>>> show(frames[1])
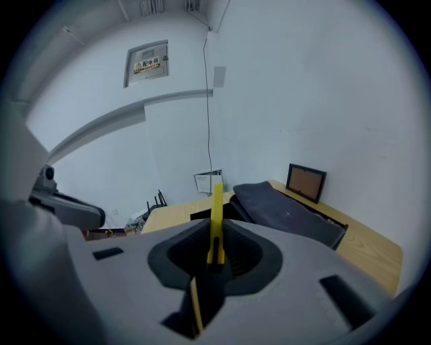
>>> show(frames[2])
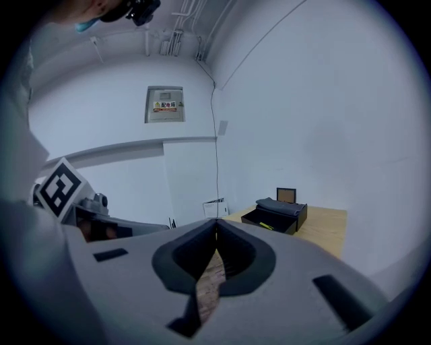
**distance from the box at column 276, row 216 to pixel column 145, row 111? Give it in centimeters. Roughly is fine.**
151 centimeters

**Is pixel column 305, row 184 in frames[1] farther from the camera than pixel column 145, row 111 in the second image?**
no

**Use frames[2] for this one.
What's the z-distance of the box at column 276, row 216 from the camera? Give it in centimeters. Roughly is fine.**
43 centimeters

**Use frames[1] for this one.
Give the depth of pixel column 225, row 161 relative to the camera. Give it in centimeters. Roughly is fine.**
100 centimeters

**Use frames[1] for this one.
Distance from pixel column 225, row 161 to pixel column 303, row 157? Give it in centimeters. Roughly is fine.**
73 centimeters

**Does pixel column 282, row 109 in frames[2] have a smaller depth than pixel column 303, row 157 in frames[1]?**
no

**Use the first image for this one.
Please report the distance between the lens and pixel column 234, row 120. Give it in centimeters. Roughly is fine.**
77 centimeters

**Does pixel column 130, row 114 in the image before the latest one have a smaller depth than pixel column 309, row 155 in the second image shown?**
no

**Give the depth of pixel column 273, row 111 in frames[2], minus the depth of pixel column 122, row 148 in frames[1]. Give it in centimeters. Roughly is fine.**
-20 centimeters

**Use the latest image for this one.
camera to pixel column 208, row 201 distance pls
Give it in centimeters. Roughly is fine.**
120 centimeters

